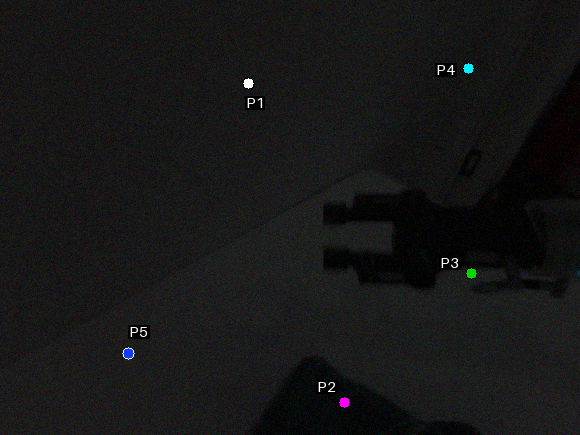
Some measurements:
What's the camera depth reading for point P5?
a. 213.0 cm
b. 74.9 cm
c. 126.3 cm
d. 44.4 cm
d
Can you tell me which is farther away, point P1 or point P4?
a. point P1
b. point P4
b
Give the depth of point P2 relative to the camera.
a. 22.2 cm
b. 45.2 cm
b
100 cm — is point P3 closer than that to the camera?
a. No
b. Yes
b
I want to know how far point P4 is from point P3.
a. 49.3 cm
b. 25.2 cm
a
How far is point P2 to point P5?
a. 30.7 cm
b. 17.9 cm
b
